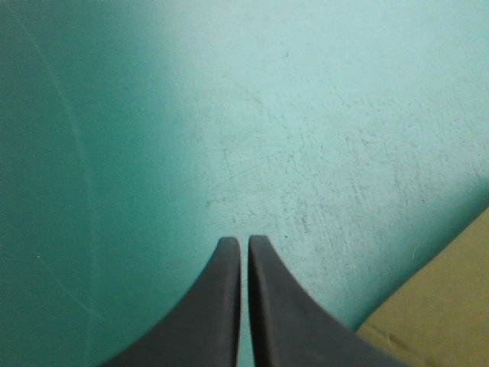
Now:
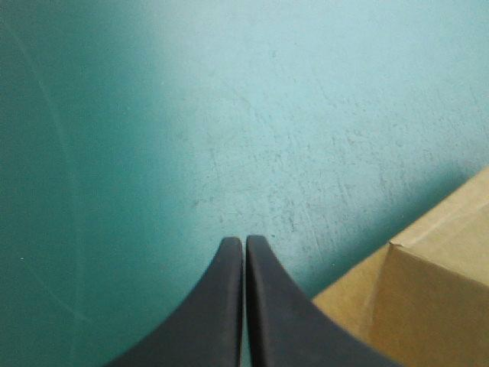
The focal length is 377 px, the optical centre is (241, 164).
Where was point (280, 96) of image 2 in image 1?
[293, 96]
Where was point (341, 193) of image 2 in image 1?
[355, 194]
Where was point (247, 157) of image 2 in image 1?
[260, 157]
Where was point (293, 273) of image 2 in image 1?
[305, 274]
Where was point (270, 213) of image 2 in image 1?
[283, 214]
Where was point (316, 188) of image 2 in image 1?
[329, 189]
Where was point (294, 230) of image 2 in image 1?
[307, 231]
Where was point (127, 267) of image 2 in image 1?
[142, 267]
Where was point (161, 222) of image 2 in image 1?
[175, 221]
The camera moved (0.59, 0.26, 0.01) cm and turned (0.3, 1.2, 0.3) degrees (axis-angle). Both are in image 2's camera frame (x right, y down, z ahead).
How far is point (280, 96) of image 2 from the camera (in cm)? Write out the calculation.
Same point in image 1: (293, 96)
Lens distortion: small
With the camera's turn undone = (293, 96) rotated by (-0.3, -1.2, -0.3) degrees = (285, 98)
Disparity in x = 285 − 280 = 5 px, too small to triangulate
Estimated depth ≈ 47.3 cm
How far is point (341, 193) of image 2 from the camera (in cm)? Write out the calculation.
Same point in image 1: (355, 194)
Lens distortion: small
With the camera's turn undone = (355, 194) rotated by (-0.3, -1.2, -0.3) degrees = (347, 195)
Disparity in x = 347 − 341 = 6 px, too small to triangulate
Estimated depth ≈ 43.6 cm
